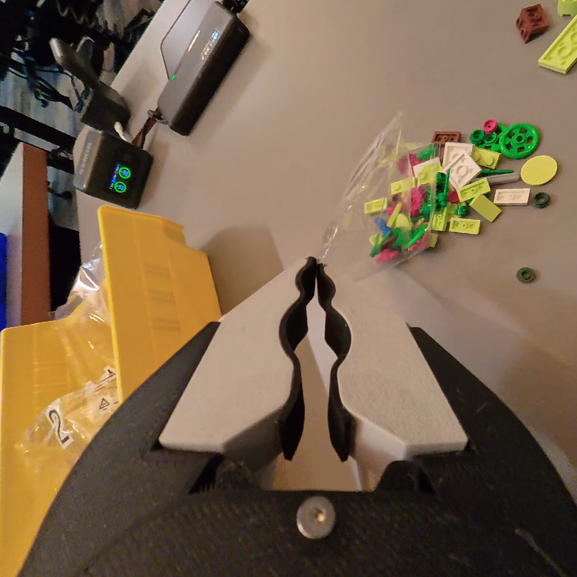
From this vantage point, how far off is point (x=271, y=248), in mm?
281 millimetres
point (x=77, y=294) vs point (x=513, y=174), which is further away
point (x=77, y=294)
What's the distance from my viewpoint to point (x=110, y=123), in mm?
497 millimetres
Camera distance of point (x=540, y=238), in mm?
156 millimetres
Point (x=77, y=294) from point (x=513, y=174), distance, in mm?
366 millimetres
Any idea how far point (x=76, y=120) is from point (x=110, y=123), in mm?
2926 millimetres
